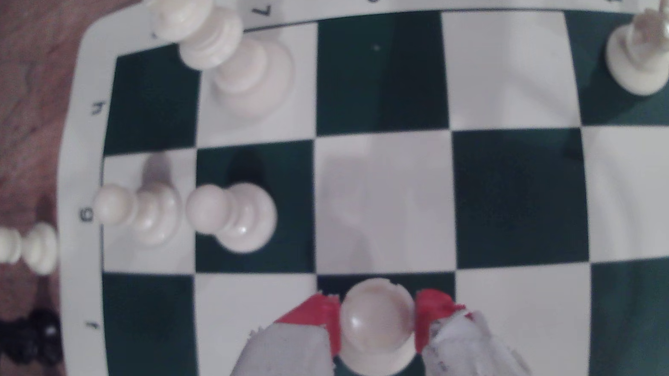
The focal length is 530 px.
[request] Range to pixel 105,188? In cm, please. A rough figure will do. Write numbers in words.
[reply] thirteen centimetres
[request] Range to pixel 270,118? In cm, please. A rough figure will do. Write numbers in words.
[reply] fifteen centimetres
[request] Pixel 292,288 — depth? In cm, please. A rough figure will do. Write numbers in words.
[reply] fourteen centimetres
[request] How far back from the lens is pixel 422,109? In cm, please. A rough figure will do. Write numbers in words.
[reply] fourteen centimetres
